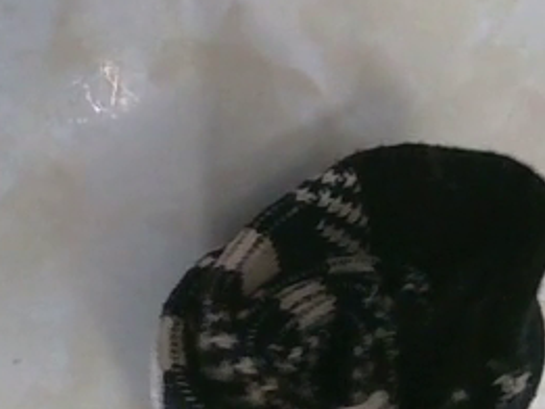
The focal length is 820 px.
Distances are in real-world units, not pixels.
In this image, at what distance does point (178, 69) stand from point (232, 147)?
0.063 feet

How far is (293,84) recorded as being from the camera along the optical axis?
0.481 ft

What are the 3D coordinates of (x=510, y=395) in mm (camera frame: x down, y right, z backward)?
(27, 33, -116)

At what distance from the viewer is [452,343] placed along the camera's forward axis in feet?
0.408

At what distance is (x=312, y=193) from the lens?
0.137m

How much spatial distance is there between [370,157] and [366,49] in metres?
0.023

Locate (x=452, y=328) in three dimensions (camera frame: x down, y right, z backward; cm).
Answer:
(1.9, 2.7, -12.6)

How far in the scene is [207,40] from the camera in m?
0.135

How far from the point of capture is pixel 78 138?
0.132 meters

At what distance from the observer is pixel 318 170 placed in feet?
0.521

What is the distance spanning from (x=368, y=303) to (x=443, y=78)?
0.173 ft

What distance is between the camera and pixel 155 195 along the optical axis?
0.472 ft

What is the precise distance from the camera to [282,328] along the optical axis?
132mm

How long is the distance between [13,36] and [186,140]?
0.035 meters

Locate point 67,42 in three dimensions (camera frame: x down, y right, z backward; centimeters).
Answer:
(-2.4, -3.1, -12.4)

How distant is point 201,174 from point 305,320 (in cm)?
3.3

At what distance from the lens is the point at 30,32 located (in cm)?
12.0
